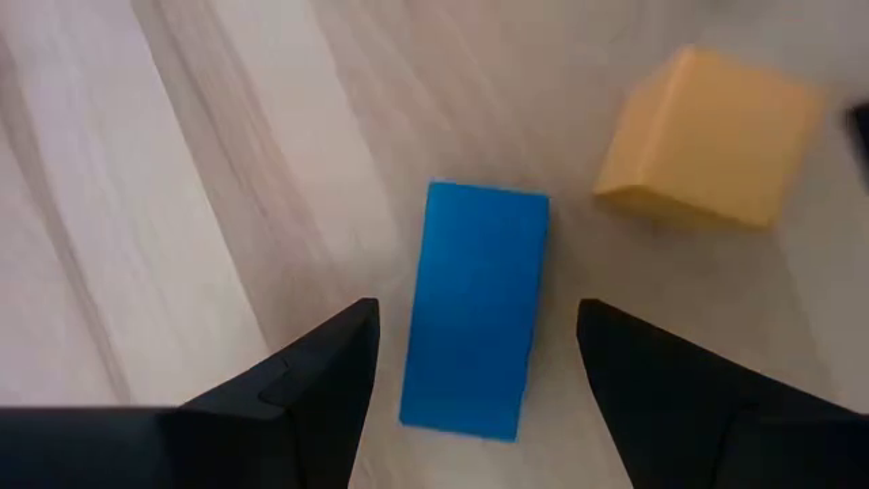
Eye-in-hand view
In image terms, the vertical direction the tan cube at (720, 120) must move to reach the blue block at (486, 223) is down.
To bring the tan cube at (720, 120) to the horizontal middle of the image, push it to the left.
Left/right direction to push the blue block at (486, 223) to the tan cube at (720, 120): right.
